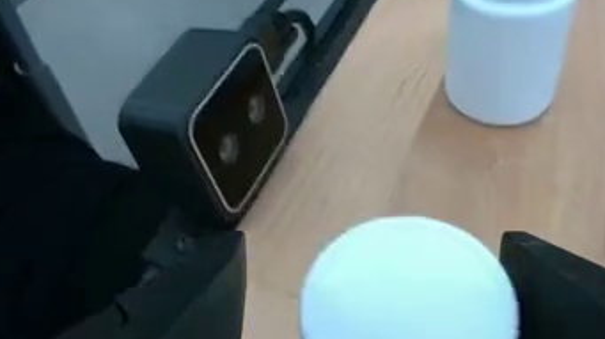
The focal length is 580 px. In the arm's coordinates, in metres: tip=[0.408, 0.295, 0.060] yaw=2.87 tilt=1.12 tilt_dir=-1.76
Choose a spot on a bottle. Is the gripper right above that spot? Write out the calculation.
Bottle: pixel (412, 322)
Going straight down, the gripper lands at: (368, 252)
Error right in the picture ≈ 0.007 m
Error up in the picture ≈ -0.020 m
Picture right, in the arm's axes = (cos(yaw), sin(yaw)) = (cos(2.87), sin(2.87)) = (-0.963, 0.268)
Picture up, in the arm's axes = (-sin(yaw), cos(yaw)) = (-0.268, -0.963)
Move = error right * picture right + error up * picture up = 0.007 * (-0.963, 0.268) + (-0.020) * (-0.268, -0.963) = (-0.001, 0.021) m
Target = tip + move = (0.408, 0.295) + (-0.001, 0.021) = (0.407, 0.316) m
Distance to move = sqrt((-0.001)^2 + 0.021^2) = 0.021 m
Lined up (within 0.02 m)? 0.021 >= 0.02, so no
